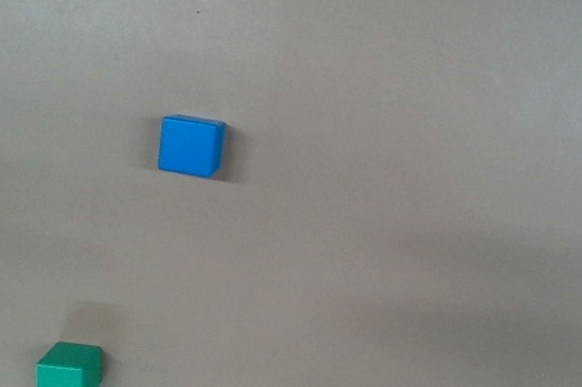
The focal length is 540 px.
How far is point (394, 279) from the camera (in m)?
0.57
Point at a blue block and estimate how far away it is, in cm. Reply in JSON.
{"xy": [188, 139], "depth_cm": 48.8}
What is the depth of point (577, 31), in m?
0.51
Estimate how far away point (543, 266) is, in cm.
57.0
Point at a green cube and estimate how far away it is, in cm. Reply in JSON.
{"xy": [68, 372], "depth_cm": 55.4}
